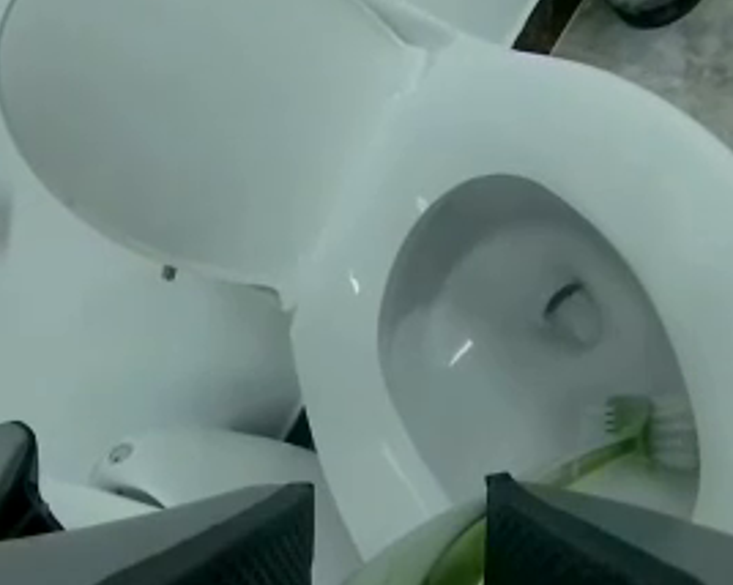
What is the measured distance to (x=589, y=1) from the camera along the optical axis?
2.220ft

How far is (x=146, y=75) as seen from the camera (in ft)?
1.18

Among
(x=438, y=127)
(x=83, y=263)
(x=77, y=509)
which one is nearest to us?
(x=438, y=127)

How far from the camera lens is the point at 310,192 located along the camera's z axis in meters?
0.45

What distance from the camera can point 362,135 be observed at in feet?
1.34

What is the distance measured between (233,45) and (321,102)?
10.3 cm

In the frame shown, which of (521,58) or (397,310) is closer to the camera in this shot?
(521,58)

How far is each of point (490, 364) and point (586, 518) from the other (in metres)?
0.41

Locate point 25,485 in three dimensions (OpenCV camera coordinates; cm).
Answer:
(-20.7, 11.7, 19.9)

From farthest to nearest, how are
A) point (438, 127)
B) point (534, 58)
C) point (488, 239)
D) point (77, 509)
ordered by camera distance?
point (77, 509) → point (488, 239) → point (438, 127) → point (534, 58)

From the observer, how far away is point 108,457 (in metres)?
0.69

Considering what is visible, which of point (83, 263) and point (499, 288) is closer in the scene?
point (499, 288)

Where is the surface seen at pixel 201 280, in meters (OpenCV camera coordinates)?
(-0.341, -0.024, 0.822)

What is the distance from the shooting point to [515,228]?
0.43 m

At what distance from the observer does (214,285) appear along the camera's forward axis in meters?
0.84

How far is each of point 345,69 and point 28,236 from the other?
67.8cm

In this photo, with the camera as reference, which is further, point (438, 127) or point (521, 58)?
point (438, 127)

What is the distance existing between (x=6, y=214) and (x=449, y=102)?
0.78 meters

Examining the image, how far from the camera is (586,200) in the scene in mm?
213

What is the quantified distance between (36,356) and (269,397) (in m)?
0.58

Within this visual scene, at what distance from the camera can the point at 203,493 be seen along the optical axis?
654 millimetres

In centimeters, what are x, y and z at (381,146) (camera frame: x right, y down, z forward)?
(1.4, -14.1, 38.4)

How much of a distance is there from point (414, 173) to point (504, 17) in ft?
1.91
